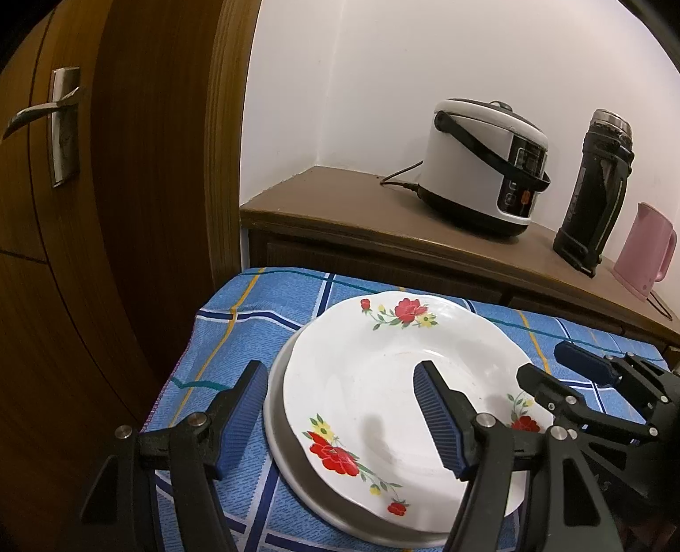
Of the spot at (249, 182) and the spot at (213, 198), which is a longer way from the camera?
(1) the spot at (249, 182)
(2) the spot at (213, 198)
Answer: (1) the spot at (249, 182)
What's the distance from my viewpoint to the spot at (447, 240)?
(1) 50.0 cm
(2) 32.0 cm
Answer: (2) 32.0 cm
Report the point-to-point distance between the spot at (561, 289) and the spot at (455, 389).
(1) 27.9 cm
(2) 46.8 cm
Answer: (1) 27.9 cm
Can you tell me which is farther away, the spot at (561, 289) or the spot at (455, 389)?
(1) the spot at (455, 389)
(2) the spot at (561, 289)
Answer: (2) the spot at (561, 289)
Estimate depth: the spot at (441, 171).
(1) 19.7 cm
(2) 10.8 cm
(3) 35.9 cm
(4) 6.0 cm
Answer: (3) 35.9 cm
From where this photo was taken, how far away is the spot at (472, 179)?
(1) 32.5 cm
(2) 55.2 cm
(3) 19.2 cm
Answer: (1) 32.5 cm
